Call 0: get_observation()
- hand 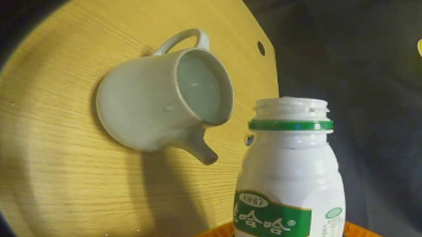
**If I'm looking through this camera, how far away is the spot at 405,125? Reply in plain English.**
The spot at 405,125 sits about 36.4 centimetres away.

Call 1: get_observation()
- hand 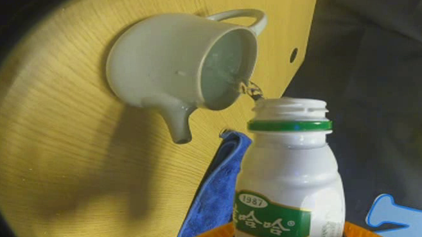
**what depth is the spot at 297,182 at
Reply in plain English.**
Estimated at 7.5 centimetres.

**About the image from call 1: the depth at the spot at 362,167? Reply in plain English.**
About 42.3 centimetres.

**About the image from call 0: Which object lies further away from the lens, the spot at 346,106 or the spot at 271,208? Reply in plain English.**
The spot at 346,106 is further.

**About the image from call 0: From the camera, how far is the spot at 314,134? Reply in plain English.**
It's about 8.1 centimetres away.

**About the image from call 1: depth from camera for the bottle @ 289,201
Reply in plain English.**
Roughly 7.4 centimetres from the viewpoint.

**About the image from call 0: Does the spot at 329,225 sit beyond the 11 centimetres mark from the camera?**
No.

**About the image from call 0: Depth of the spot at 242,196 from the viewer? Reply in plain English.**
Close to 8.8 centimetres.

